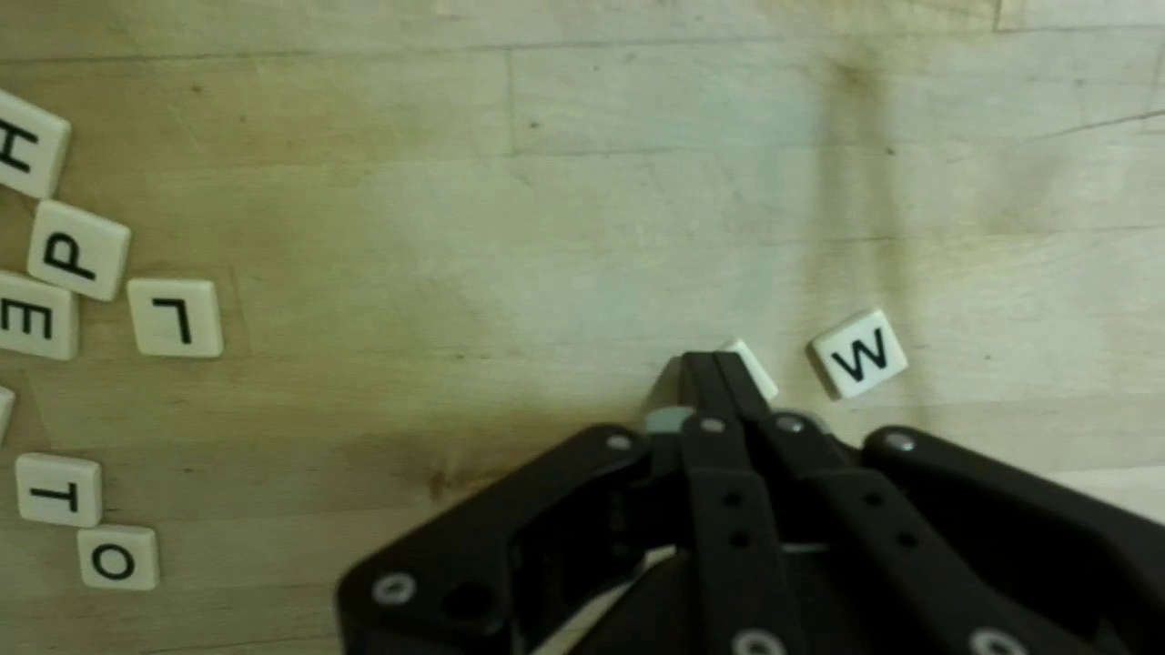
1. Would you be wrong to say the partly hidden tile at (34, 130) is in neither the centre nor the left of the picture? Return JSON.
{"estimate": "yes"}
2. Does moving the separate tile at (171, 303) to the image centre require increasing its x-coordinate? Return JSON.
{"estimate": "yes"}
